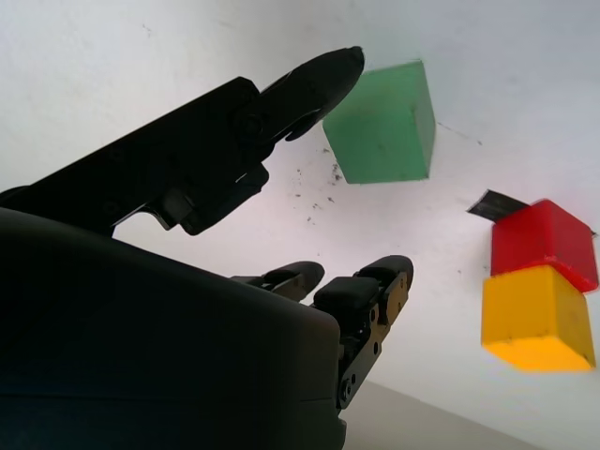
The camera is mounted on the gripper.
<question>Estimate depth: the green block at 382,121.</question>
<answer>Somewhere near 0.185 m.</answer>
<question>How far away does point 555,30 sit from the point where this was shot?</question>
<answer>0.169 m.</answer>
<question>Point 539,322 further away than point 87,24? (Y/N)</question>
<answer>N.</answer>
